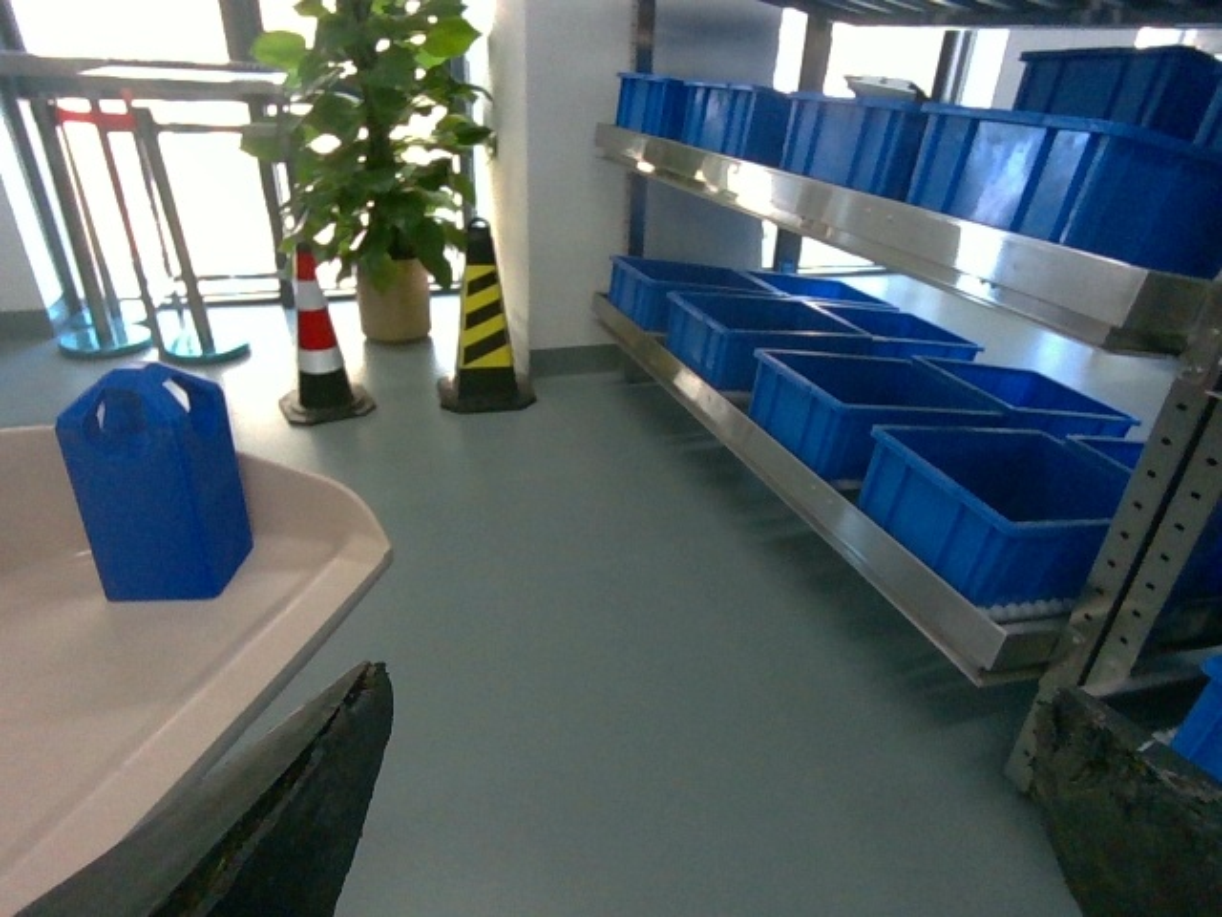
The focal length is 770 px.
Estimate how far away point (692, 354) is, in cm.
211.1
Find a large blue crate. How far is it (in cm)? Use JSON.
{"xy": [718, 329], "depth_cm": 196.3}
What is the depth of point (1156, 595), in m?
1.083
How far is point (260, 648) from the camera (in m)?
0.284
